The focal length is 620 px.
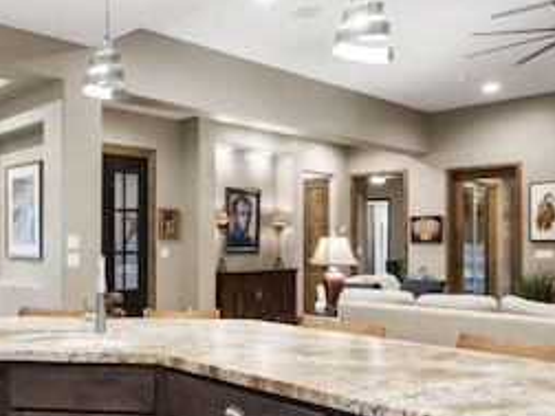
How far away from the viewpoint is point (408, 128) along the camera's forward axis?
31.6ft

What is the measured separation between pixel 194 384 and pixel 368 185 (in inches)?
392

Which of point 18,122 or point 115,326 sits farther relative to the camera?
point 18,122

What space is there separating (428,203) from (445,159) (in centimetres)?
69

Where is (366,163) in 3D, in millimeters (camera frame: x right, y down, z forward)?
(1322, -678, 10620)

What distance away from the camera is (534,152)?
9334 mm

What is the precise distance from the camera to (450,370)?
2.13 meters

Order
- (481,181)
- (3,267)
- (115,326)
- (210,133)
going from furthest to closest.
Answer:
(481,181), (210,133), (3,267), (115,326)

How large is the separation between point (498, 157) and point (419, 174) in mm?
1120

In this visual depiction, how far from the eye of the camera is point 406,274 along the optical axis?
1019 centimetres

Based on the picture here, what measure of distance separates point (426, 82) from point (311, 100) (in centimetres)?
146

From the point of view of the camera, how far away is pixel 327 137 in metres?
8.21

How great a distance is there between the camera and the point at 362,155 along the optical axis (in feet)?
34.9

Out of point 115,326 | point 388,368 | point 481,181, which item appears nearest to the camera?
point 388,368

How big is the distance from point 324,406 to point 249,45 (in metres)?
4.90

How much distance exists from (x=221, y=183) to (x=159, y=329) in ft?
19.3

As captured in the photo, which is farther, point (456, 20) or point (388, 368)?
point (456, 20)

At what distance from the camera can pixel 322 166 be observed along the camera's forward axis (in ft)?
33.5

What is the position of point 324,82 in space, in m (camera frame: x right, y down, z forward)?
(0.49, -1.49, 7.90)

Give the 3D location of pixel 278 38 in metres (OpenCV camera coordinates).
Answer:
(-0.05, -1.56, 5.99)

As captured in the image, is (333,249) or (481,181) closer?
(333,249)

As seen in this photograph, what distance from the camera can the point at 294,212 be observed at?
9.40 meters

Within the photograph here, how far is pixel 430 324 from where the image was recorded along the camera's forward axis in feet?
15.7
